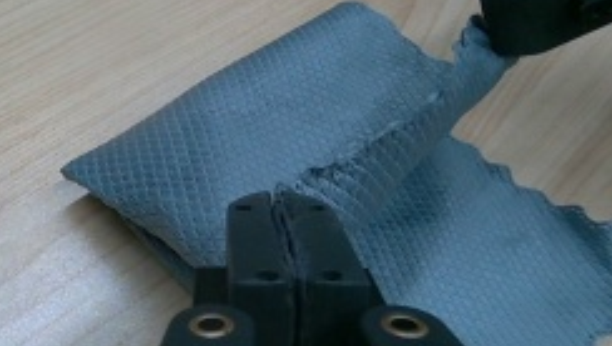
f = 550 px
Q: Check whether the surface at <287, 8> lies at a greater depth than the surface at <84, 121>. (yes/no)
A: yes
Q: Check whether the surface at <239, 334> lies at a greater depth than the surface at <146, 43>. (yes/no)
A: no
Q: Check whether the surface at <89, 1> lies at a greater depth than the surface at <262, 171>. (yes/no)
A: yes
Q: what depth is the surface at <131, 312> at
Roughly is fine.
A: 14cm
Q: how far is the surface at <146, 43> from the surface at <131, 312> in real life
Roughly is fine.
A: 11cm
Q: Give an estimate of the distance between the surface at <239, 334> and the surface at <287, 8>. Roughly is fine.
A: 19cm
